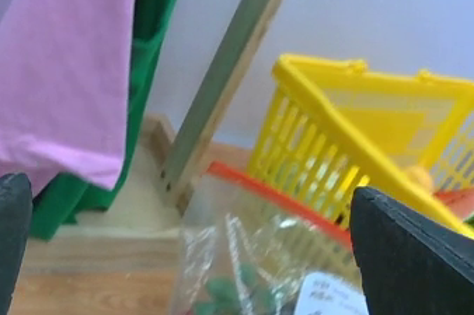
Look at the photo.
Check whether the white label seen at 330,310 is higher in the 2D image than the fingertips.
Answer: no
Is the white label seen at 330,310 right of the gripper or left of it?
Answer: right
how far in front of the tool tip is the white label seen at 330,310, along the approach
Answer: about 3.1 inches
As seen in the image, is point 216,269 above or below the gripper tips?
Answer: below
